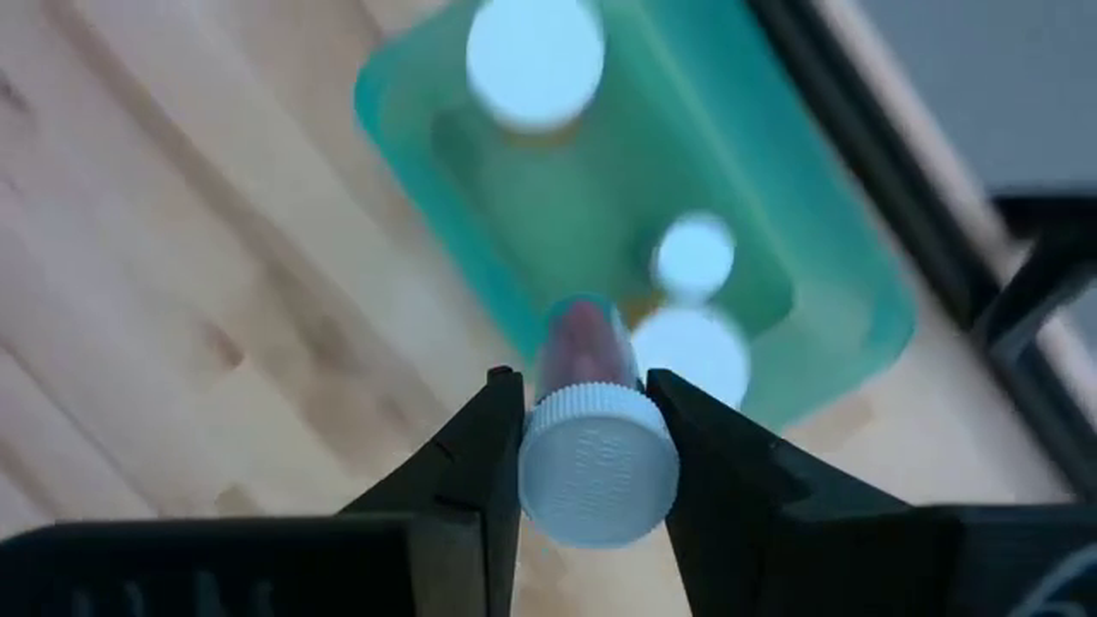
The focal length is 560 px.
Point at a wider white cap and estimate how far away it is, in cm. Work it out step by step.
Location: (535, 52)
Edges: (467, 65), (602, 65)
Apparent span = 602 - 467 = 135 px
Real span ≈ 4.4 cm
Depth = focal length · real span / apparent span = 560 · 4.4 / 135 = 18.3 cm
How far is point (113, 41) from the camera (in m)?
0.243
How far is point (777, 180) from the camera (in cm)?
25.0
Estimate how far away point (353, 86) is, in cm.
24.6
